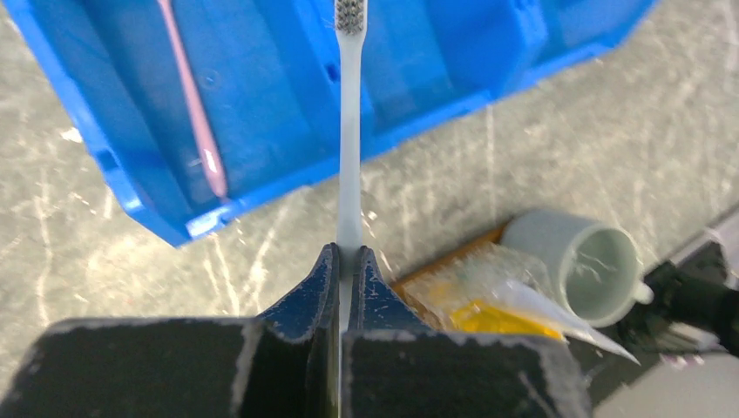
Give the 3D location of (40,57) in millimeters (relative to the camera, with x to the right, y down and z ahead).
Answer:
(-172, -81, 195)

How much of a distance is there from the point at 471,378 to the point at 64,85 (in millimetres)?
253

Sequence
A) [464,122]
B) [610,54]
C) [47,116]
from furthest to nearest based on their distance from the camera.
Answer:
[610,54]
[464,122]
[47,116]

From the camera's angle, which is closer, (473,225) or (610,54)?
(473,225)

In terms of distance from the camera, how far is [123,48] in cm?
29.7

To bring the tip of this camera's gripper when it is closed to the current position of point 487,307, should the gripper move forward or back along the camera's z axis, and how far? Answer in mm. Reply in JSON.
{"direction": "forward", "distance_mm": 143}

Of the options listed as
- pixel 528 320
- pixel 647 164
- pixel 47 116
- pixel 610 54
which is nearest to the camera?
pixel 528 320

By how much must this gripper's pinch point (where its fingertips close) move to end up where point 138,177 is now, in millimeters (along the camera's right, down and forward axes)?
(-135, -38, 79)

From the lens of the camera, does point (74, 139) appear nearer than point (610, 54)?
Yes

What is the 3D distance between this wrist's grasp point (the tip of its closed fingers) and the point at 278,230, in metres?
0.216

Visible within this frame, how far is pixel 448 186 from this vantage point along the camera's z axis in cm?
39.8

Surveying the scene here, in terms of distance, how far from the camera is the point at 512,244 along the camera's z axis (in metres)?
0.370

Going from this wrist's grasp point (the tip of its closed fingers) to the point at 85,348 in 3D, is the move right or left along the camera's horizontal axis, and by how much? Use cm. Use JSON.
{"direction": "left", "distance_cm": 1.8}

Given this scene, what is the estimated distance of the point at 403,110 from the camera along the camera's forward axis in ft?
1.220

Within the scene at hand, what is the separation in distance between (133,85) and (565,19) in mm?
433

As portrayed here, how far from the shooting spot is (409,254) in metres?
0.393

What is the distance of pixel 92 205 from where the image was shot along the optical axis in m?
0.305

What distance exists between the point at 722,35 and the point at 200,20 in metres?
0.640

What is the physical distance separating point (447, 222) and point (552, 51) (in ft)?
0.725

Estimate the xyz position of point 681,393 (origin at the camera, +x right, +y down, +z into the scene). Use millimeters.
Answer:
(453, 264, 540)

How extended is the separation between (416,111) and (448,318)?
0.659 feet

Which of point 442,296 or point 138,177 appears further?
point 442,296

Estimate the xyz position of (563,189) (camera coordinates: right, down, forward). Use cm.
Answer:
(23.0, -2.6, 44.3)

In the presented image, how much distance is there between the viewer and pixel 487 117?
0.403m

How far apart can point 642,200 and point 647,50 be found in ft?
0.611

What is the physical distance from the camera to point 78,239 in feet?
0.997

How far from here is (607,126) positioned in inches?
17.84
